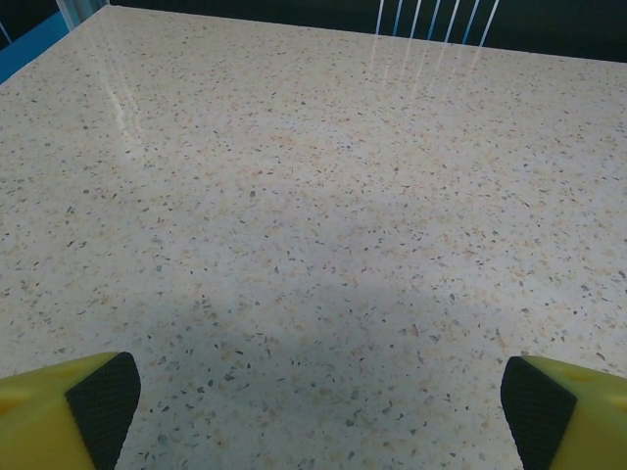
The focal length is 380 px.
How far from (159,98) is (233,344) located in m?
0.216

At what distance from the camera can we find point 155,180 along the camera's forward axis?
237mm

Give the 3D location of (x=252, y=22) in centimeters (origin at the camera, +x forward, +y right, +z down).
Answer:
(39.4, -6.4, -22.1)

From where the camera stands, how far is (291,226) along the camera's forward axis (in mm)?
218

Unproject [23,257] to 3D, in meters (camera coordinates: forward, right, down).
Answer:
(0.198, -0.152, 0.012)

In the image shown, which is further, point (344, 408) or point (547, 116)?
point (547, 116)

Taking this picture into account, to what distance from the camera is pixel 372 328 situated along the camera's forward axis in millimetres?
180

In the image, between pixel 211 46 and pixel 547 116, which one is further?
pixel 211 46

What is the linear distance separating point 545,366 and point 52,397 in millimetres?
97

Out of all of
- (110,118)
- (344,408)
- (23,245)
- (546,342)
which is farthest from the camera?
(110,118)

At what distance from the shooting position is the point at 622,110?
314 mm

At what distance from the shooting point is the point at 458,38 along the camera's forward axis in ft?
1.319

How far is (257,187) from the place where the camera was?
0.777 ft

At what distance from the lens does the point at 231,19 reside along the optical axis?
0.424 metres

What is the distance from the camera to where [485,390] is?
0.537ft

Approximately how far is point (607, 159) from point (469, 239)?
145 mm

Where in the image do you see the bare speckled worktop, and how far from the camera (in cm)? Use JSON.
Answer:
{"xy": [313, 195], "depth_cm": 23.4}

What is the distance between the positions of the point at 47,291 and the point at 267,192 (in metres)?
0.126
